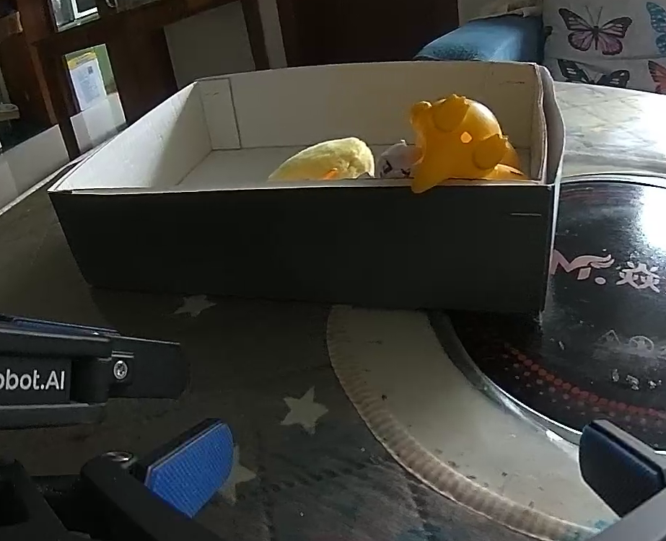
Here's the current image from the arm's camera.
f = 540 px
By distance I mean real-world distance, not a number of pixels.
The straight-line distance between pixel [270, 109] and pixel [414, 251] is 9.3 in.
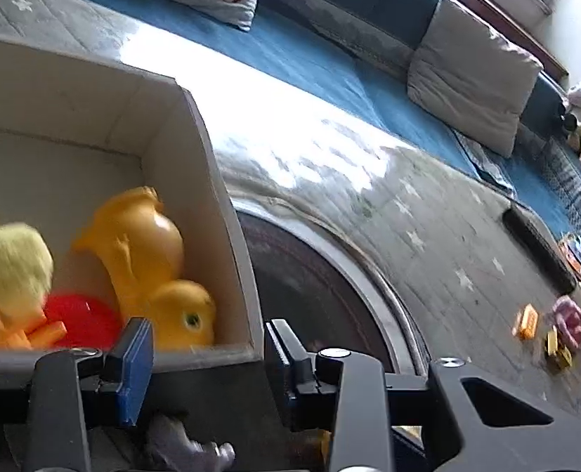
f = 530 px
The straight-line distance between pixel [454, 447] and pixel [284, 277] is 12.0 in.
